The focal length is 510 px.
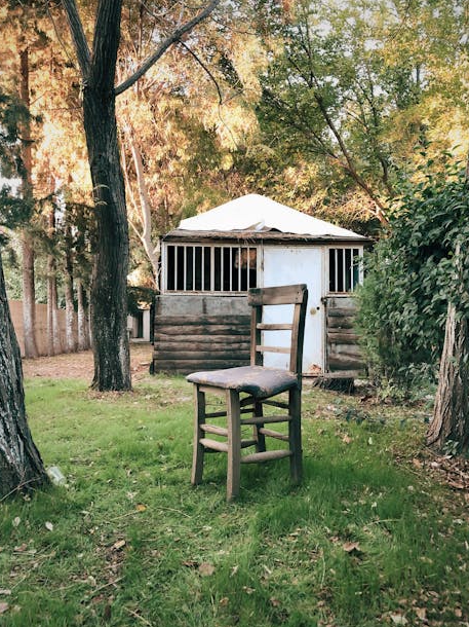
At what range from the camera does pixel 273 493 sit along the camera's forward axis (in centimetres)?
352

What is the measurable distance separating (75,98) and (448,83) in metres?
10.6

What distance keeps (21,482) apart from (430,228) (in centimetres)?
422

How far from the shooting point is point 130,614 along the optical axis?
2.38m

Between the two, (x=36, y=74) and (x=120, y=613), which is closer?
(x=120, y=613)

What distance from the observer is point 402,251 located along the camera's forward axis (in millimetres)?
5366

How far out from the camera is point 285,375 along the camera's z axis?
365 centimetres

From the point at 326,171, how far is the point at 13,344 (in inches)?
661

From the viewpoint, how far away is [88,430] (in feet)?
17.8

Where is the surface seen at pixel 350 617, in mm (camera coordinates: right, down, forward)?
(545, 1425, 2354)

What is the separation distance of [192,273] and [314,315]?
114 inches

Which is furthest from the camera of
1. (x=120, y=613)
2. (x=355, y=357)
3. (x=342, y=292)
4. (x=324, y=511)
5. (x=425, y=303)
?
(x=342, y=292)

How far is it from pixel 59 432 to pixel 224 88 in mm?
10819

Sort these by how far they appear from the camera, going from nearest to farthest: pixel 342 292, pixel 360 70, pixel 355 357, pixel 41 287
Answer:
pixel 355 357, pixel 342 292, pixel 360 70, pixel 41 287

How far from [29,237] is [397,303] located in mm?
11945

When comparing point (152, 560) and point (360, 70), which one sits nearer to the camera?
point (152, 560)

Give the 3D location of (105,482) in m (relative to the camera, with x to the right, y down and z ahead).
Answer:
(-0.98, 1.28, 3.85)

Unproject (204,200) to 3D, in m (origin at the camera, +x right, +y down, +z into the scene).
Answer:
(-1.05, -3.99, 17.99)

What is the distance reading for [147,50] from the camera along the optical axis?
48.2 ft

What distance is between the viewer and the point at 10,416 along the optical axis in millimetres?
3386

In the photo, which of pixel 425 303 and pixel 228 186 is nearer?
pixel 425 303

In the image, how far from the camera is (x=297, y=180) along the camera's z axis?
59.2 ft

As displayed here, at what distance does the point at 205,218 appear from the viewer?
11673mm
